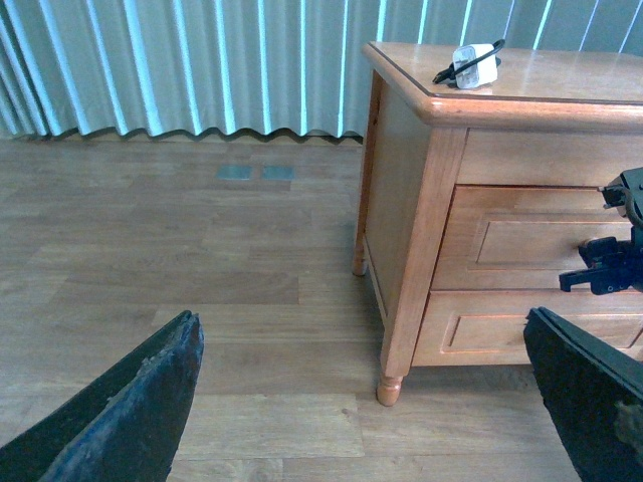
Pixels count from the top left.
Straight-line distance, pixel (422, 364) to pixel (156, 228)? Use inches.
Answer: Best guess: 33.8 in.
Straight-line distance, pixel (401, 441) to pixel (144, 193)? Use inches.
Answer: Best guess: 43.7 in.
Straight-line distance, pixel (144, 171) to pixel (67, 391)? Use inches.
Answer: Best guess: 38.4 in.
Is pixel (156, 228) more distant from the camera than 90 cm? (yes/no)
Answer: Yes.
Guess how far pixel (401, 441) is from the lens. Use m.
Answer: Maybe 0.628 m.
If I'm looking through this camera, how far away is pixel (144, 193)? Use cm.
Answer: Roughly 132.5 cm from the viewpoint.
